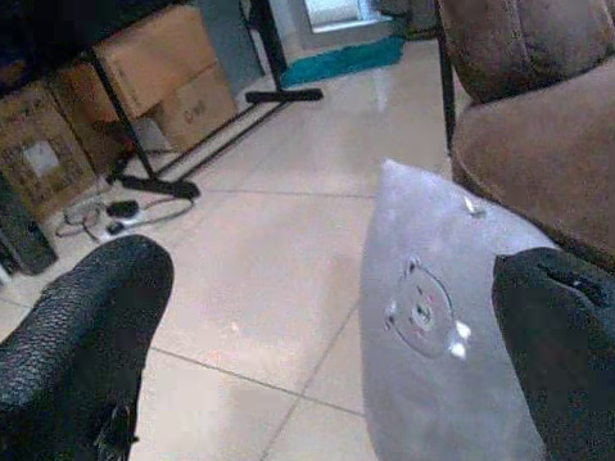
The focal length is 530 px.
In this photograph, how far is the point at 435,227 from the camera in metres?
0.461

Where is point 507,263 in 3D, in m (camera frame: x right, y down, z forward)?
(0.038, 0.006, 0.099)

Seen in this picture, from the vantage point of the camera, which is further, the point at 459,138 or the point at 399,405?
the point at 459,138

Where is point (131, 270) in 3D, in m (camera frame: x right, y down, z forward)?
(-0.026, 0.006, 0.078)

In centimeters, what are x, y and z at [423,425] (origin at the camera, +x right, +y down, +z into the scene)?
(10.3, 17.4, 46.8)

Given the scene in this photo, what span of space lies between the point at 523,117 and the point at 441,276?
9.24 inches

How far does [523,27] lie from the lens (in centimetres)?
57.7

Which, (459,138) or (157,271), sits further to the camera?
(459,138)

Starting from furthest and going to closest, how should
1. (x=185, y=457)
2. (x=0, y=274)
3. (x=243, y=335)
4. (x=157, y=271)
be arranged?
(x=0, y=274) > (x=243, y=335) > (x=185, y=457) > (x=157, y=271)

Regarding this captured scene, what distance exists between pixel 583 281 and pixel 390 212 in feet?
1.475

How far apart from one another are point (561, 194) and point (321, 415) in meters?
0.491

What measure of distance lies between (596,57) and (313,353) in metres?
0.592

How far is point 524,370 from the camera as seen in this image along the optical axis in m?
0.092

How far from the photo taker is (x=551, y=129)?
0.518 metres

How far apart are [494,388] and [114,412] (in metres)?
0.388

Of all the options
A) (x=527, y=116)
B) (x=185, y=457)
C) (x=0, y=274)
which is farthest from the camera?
(x=0, y=274)

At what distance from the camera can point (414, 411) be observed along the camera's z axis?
18.61 inches

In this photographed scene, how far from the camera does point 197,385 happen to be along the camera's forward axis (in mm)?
895

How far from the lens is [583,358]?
0.074m

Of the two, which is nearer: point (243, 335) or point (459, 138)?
point (459, 138)

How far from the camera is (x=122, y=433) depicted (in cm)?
7.5

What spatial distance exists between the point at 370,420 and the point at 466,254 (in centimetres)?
26.7

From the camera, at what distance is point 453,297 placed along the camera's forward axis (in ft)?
1.375
